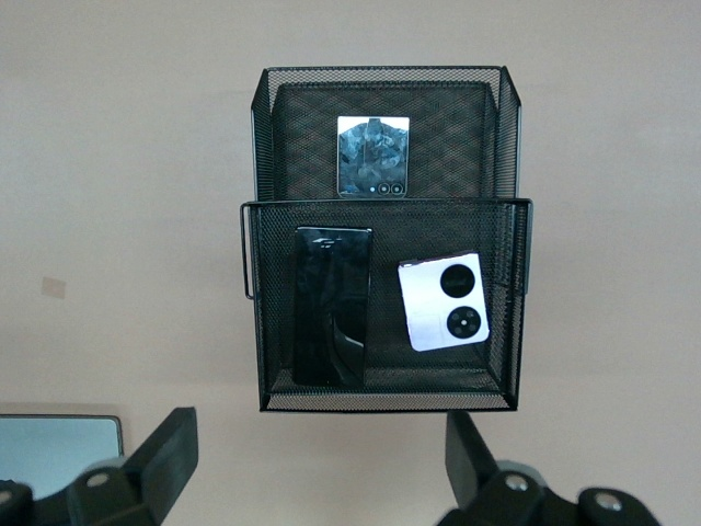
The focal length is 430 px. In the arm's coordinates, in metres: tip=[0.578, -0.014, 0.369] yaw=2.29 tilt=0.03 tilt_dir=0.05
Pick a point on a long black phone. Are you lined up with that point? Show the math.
Long black phone: pixel (332, 273)
Where the gripper would land: (343, 293)
Offset right in the image ≈ -0.010 m
Offset up in the image ≈ 0.018 m
Image right, in the arm's axes = (cos(yaw), sin(yaw)) = (cos(2.29), sin(2.29)) = (-0.659, 0.752)
Image up, in the arm's axes = (-sin(yaw), cos(yaw)) = (-0.752, -0.659)
Move = offset right × image right + offset up × image up = -0.010 × (-0.659, 0.752) + 0.018 × (-0.752, -0.659) = (-0.007, -0.019) m
New position = tip + move = (0.578, -0.014) + (-0.007, -0.019) = (0.571, -0.033) m
Length of the move = √((-0.007)² + (-0.019)²) = 0.02025 m
Lined up (within 0.02 m)? 0.02025 ≥ 0.02, so no
